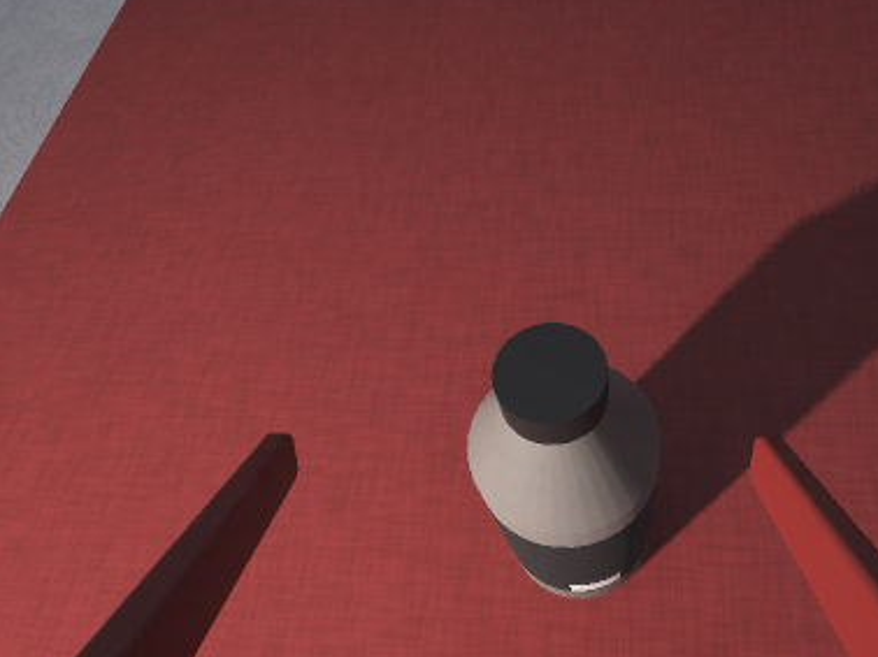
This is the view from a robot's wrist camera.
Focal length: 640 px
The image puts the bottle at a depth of 0.174 m.
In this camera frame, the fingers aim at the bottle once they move down.
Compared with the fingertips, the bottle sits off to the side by 0.012 m right.
